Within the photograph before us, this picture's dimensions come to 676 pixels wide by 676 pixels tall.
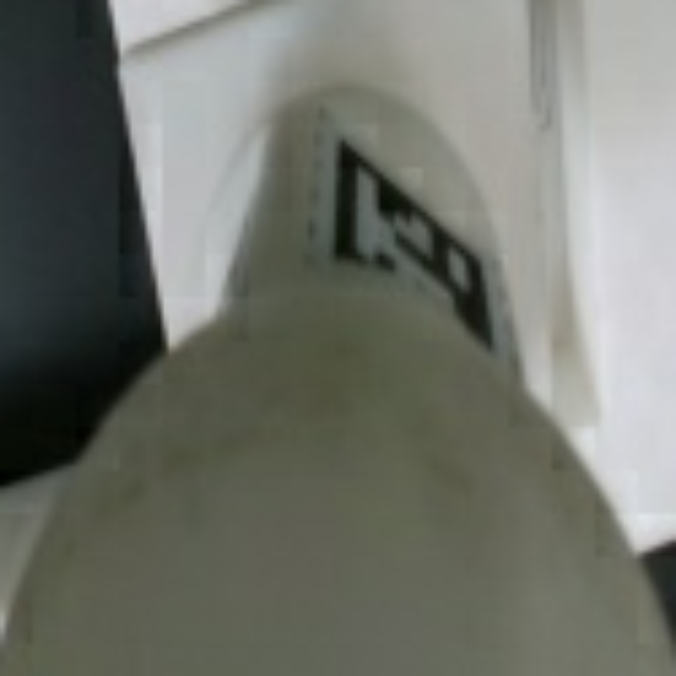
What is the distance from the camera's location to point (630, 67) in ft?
0.51

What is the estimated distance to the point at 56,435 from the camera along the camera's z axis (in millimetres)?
203

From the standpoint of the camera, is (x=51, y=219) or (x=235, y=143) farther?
(x=51, y=219)

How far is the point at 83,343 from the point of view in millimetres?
197

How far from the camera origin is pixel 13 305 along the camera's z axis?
0.19 meters

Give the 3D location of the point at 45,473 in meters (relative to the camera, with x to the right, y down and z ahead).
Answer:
(-0.071, 0.019, 0.205)

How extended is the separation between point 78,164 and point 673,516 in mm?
132

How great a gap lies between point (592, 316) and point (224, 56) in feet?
0.28

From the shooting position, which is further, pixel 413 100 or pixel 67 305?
pixel 67 305

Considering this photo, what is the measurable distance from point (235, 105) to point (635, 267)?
0.09 meters

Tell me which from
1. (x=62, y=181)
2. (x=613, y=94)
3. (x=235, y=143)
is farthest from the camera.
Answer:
(x=62, y=181)

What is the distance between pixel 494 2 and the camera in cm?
11.7

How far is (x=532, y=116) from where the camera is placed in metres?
0.12

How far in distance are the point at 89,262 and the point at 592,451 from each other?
0.362 feet

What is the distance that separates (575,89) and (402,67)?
55 millimetres

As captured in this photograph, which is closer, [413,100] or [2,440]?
[413,100]

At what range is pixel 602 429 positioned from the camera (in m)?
0.18

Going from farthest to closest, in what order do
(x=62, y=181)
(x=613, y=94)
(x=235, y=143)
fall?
1. (x=62, y=181)
2. (x=613, y=94)
3. (x=235, y=143)

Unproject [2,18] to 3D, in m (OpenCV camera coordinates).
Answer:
(-0.071, -0.038, 0.175)

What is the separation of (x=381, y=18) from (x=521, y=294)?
1.25 inches

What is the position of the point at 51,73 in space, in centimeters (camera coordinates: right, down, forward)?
(-6.2, -3.2, 17.9)

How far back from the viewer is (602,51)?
153 millimetres

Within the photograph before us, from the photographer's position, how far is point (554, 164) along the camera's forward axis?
17.5cm
